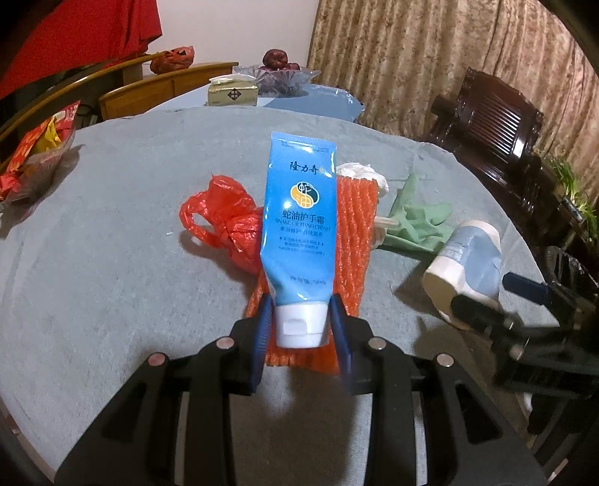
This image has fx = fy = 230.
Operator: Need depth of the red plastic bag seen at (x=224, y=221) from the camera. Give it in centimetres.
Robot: 13.8 cm.
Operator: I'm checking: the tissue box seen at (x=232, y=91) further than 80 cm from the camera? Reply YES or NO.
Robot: NO
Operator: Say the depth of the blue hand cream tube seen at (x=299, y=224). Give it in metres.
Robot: It's roughly 0.128 m from the lens.
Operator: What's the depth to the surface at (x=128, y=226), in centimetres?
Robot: About 17.9 cm from the camera.
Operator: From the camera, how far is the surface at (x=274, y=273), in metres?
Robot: Maybe 0.114 m.
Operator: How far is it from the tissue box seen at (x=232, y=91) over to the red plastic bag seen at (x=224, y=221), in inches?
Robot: It's about 17.7 in.
